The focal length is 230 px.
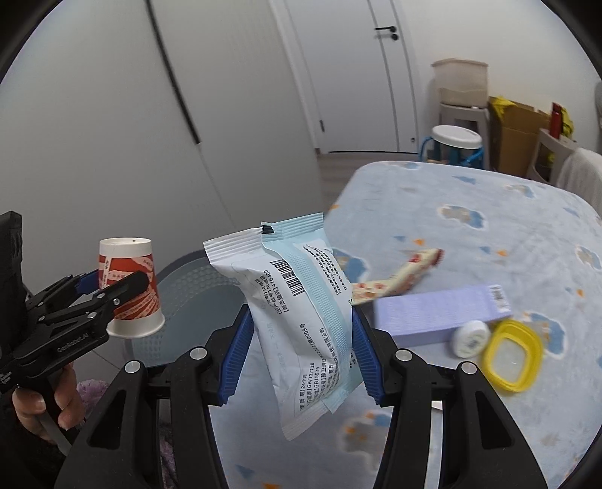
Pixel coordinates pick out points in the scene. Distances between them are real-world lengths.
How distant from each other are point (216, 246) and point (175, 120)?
49.9 cm

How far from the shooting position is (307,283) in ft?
0.341

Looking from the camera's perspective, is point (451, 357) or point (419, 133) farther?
point (419, 133)

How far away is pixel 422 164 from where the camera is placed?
473 millimetres

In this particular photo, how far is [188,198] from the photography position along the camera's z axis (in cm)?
50.0

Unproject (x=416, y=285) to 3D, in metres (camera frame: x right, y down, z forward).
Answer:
(0.137, 0.040, 0.251)

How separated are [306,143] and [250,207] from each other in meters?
0.403

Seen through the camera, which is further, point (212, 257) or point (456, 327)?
point (456, 327)

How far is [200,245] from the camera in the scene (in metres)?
0.555

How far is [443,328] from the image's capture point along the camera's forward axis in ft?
0.569

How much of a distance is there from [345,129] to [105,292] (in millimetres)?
1931

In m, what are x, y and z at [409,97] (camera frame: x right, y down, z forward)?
(0.759, -1.087, 1.227)

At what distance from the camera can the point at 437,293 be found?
20.1 centimetres

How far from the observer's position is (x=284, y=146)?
76.4 cm

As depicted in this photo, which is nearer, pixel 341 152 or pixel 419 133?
pixel 419 133

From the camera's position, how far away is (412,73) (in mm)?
1079

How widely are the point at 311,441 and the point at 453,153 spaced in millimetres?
1141
